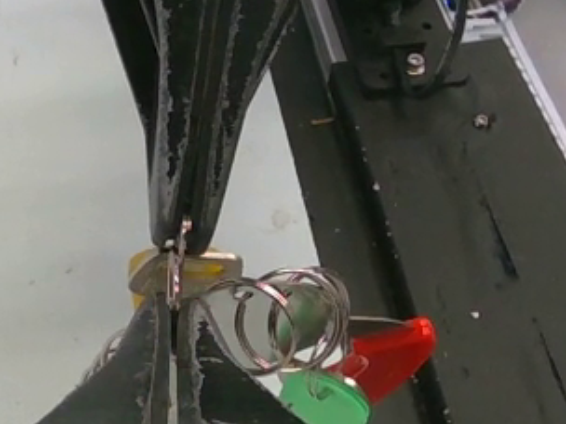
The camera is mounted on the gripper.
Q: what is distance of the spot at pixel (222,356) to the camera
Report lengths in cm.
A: ~10.9 cm.
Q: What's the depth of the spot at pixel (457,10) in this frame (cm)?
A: ~50.2 cm.
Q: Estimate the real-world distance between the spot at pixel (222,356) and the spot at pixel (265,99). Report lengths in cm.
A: ~36.4 cm.
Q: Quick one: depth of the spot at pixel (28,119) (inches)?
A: ~17.0 in.
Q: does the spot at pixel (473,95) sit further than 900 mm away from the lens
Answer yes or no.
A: No.
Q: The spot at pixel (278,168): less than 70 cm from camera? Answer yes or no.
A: Yes.
